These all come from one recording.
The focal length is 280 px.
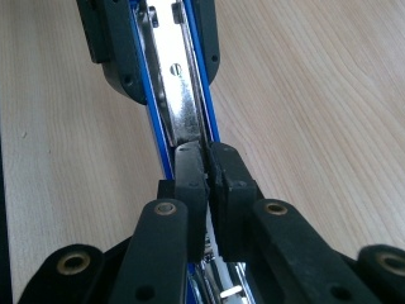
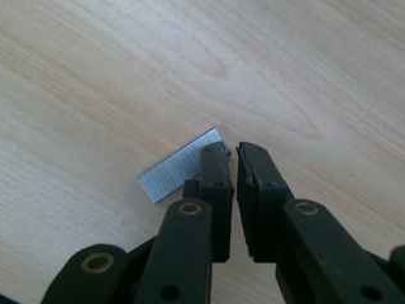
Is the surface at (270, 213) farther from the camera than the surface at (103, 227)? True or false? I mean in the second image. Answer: False.
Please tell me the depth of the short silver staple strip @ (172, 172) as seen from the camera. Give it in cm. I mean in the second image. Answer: 11 centimetres.
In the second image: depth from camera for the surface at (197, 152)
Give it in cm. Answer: 11 centimetres.
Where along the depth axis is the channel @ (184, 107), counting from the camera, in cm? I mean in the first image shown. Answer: 9 centimetres.
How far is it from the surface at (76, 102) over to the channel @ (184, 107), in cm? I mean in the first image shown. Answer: 10 centimetres.
